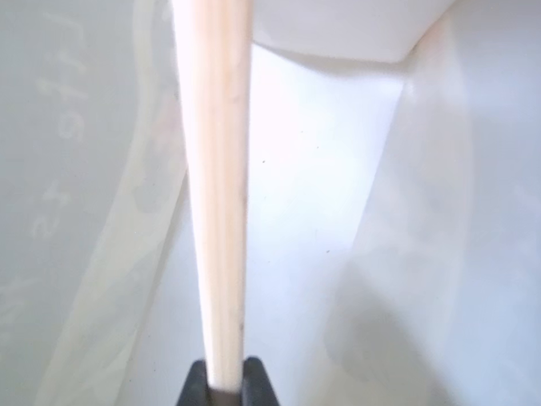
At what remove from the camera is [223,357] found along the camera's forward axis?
0.278ft

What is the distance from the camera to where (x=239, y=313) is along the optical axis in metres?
0.082

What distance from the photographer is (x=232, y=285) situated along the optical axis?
3.07 inches

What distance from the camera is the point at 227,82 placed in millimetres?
60

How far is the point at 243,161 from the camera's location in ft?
0.222

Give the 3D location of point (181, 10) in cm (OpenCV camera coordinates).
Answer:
(-1.3, -2.7, 5.4)

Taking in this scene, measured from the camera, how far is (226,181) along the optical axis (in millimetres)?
68

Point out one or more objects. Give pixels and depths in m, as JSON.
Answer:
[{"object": "bamboo folding fan", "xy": [214, 161], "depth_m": 0.066}]

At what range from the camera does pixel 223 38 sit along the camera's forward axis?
0.057 m

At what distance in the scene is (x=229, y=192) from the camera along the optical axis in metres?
0.069
